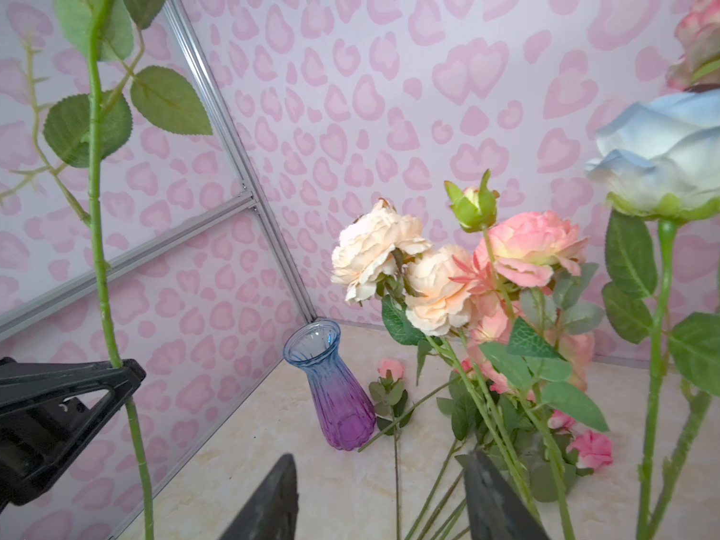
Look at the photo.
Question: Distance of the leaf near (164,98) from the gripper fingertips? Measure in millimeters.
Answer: 241 millimeters

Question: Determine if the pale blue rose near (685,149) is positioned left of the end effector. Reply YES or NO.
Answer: NO

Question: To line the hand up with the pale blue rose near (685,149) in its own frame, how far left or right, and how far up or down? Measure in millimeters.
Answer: right: 138 millimeters, up: 75 millimeters

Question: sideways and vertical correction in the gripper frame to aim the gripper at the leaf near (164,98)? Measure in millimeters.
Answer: left: 135 millimeters, up: 97 millimeters

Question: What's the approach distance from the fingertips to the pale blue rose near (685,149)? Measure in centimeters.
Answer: 8.9 centimeters

